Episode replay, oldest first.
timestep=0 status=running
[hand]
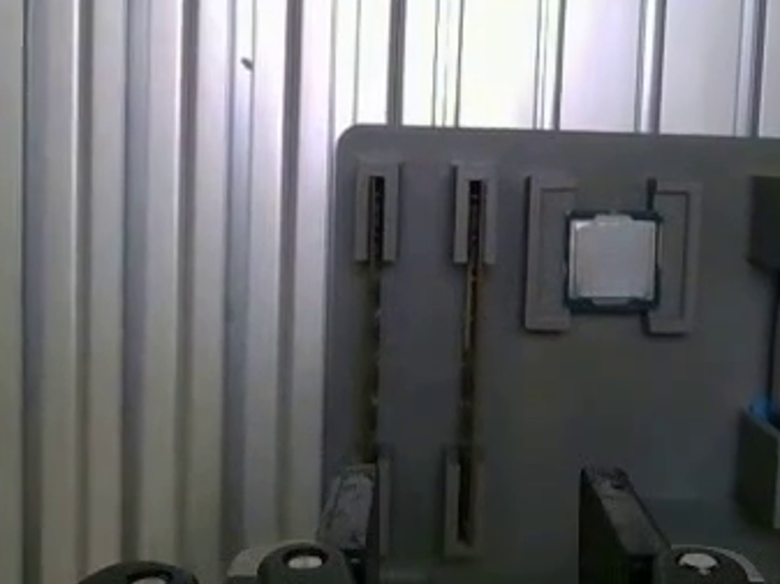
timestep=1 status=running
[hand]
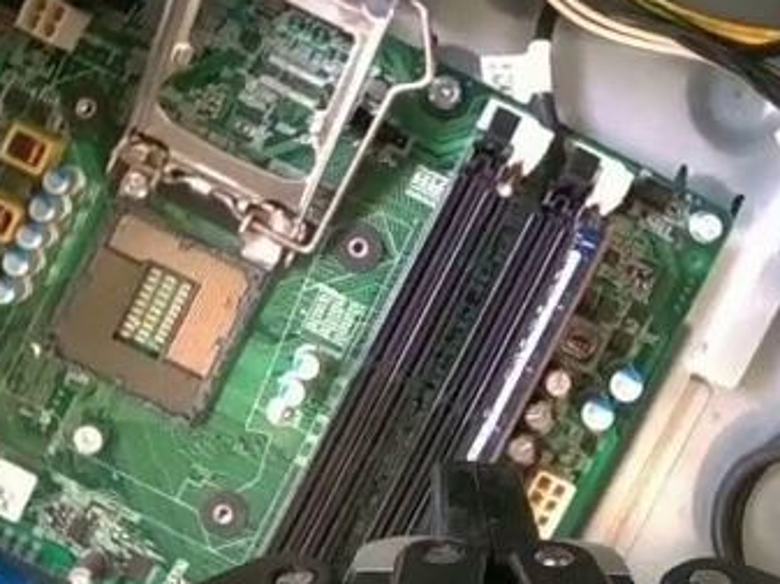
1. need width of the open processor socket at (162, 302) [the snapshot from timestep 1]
0.040 m.
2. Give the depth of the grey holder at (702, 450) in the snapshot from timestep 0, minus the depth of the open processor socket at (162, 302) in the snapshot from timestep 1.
0.133 m.
